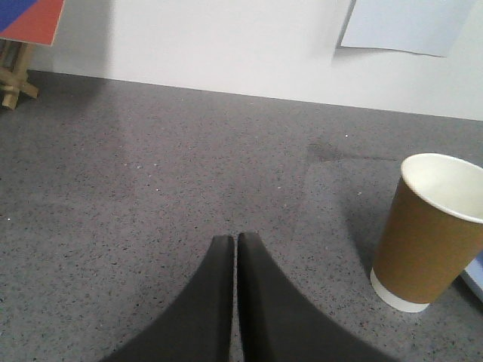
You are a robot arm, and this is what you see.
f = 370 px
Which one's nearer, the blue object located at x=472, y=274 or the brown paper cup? the brown paper cup
